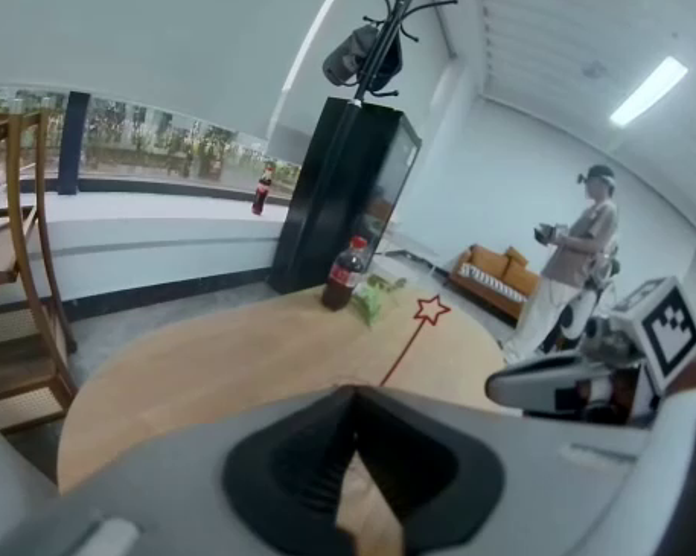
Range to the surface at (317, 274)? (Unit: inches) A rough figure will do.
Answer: 44 inches.
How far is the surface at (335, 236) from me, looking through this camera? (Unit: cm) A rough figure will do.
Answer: Estimated at 103 centimeters.
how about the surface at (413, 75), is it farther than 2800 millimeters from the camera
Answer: no
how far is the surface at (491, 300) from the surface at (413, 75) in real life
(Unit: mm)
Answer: My estimate is 2483 millimeters.
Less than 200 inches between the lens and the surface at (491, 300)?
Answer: yes
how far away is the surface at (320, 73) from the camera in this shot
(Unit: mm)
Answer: I'd estimate 979 millimeters.
